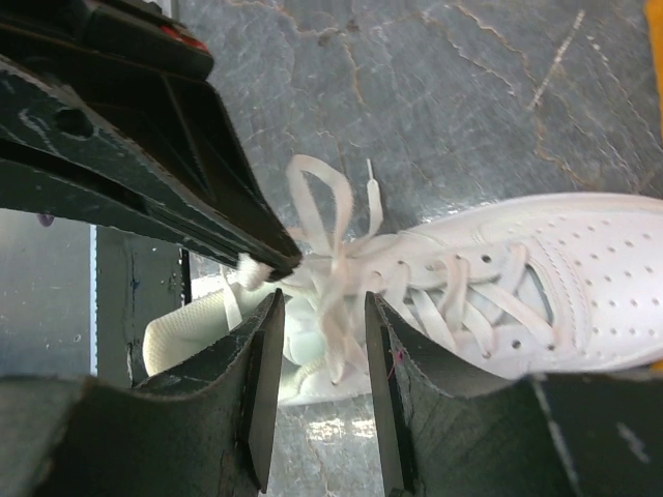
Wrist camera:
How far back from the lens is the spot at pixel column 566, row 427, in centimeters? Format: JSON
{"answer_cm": 3.2}
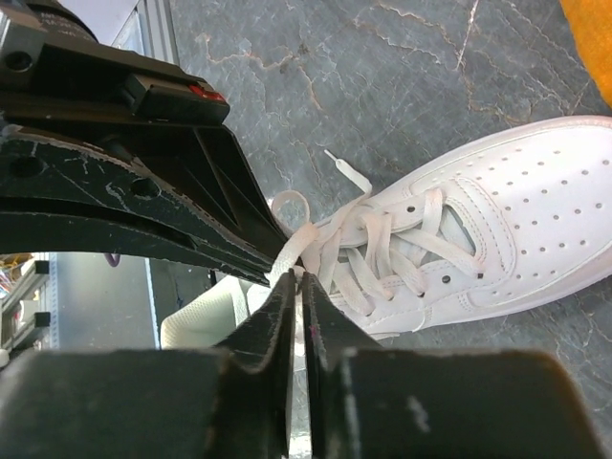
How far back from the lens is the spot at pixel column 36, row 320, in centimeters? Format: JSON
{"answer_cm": 71.8}
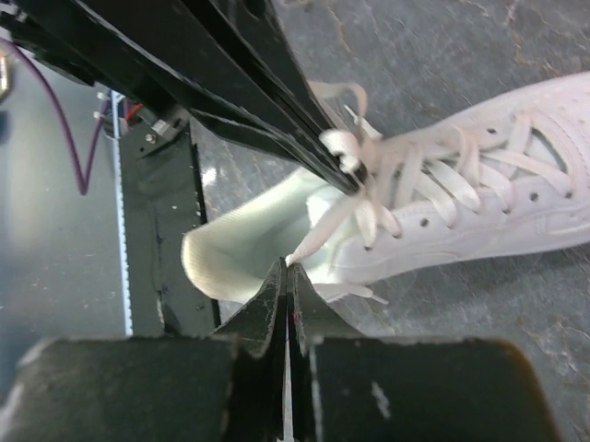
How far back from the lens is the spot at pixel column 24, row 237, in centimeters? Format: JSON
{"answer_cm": 54.5}
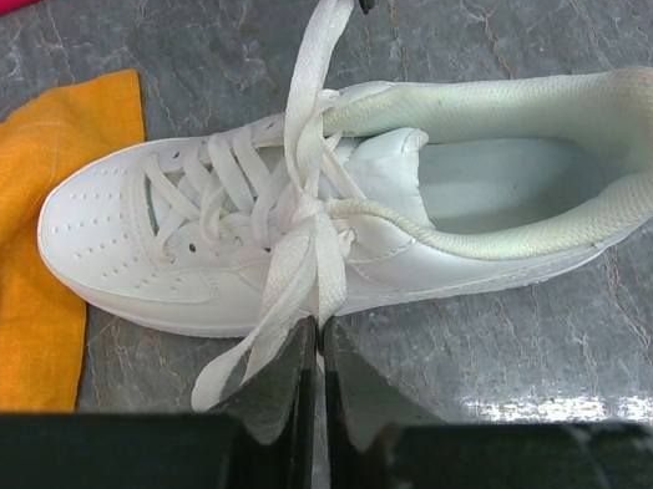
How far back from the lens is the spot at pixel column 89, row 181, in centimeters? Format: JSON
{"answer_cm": 23.3}
